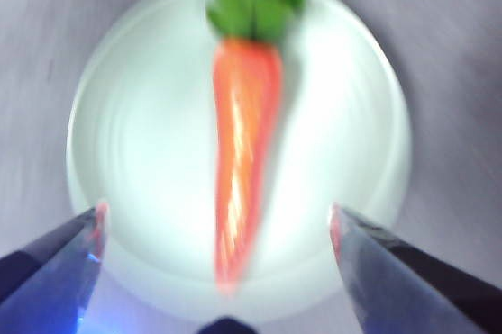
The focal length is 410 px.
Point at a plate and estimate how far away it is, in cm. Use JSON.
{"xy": [142, 137], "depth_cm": 27.9}
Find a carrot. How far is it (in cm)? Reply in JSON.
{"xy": [245, 120], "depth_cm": 22.5}
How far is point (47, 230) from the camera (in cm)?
29.2
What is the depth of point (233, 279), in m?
0.233
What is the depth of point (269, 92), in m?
0.226
